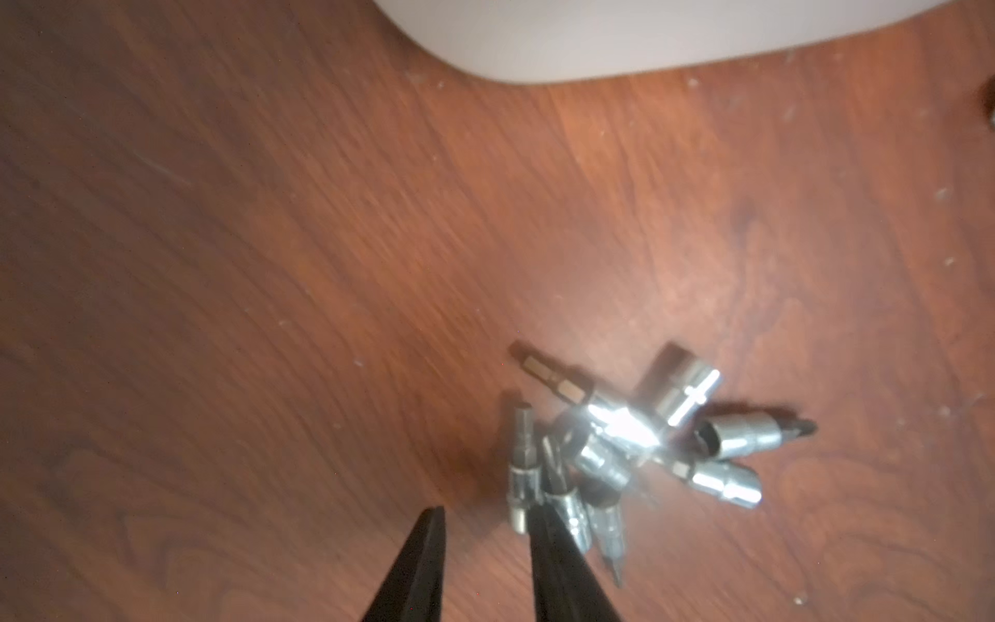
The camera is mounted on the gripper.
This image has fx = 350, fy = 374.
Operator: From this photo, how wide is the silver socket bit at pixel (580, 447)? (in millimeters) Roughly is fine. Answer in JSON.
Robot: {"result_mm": 11}
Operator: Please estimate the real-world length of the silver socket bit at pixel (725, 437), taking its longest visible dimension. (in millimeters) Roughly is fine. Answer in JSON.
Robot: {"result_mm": 36}
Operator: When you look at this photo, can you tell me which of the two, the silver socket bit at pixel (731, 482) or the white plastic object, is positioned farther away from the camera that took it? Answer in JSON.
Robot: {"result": "silver socket bit"}
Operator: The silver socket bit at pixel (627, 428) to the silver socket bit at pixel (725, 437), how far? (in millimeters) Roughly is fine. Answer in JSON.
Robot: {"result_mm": 28}
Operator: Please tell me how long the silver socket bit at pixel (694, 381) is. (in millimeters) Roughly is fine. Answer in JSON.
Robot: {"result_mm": 22}
